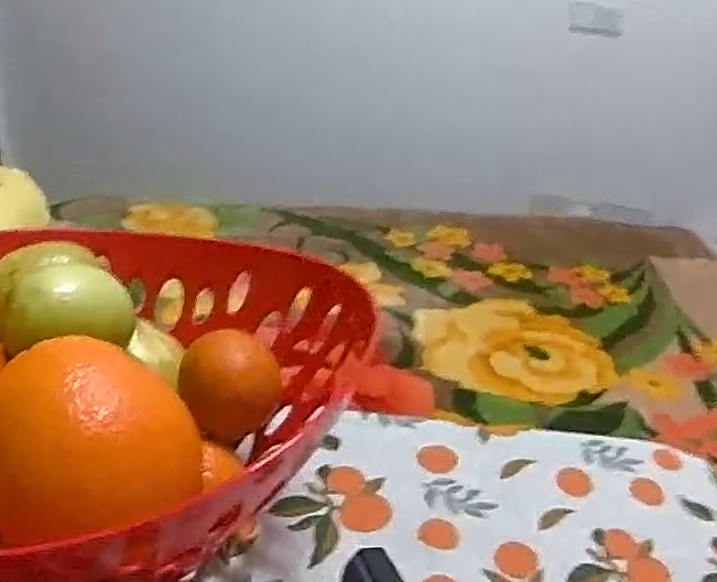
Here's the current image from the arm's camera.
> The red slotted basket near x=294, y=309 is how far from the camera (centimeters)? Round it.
31 centimeters, roughly.
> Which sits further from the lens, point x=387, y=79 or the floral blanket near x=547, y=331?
Point x=387, y=79, by depth.
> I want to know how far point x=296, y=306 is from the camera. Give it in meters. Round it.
Looks like 0.32 meters.
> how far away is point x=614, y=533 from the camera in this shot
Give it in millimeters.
Roughly 296 millimeters from the viewpoint.
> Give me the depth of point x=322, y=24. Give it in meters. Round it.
Maybe 1.95 meters.
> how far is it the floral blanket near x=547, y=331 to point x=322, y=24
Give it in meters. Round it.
About 1.30 meters, straight-line.
